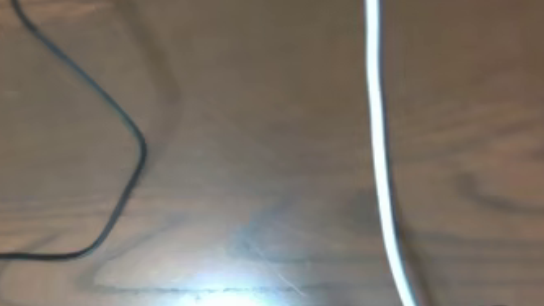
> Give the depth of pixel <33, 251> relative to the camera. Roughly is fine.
437 mm
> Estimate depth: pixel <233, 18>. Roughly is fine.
416 mm
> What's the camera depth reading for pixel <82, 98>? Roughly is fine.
429 mm
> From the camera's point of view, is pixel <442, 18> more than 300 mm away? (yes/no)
yes
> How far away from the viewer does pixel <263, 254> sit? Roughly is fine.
419 mm
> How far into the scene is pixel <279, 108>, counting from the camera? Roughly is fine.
415 mm
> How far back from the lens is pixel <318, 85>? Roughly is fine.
412 mm
